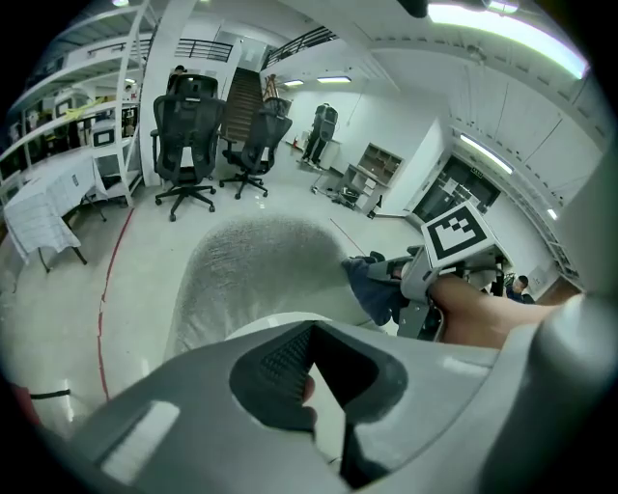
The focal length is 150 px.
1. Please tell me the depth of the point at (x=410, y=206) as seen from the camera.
3.83 m.
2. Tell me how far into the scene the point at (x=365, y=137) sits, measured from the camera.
2.61 m.
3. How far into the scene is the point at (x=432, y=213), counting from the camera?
3.85 m.
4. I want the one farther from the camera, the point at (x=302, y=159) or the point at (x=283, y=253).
The point at (x=302, y=159).
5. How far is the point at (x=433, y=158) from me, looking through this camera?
2.48 m.
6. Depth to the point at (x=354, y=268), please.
0.28 m.
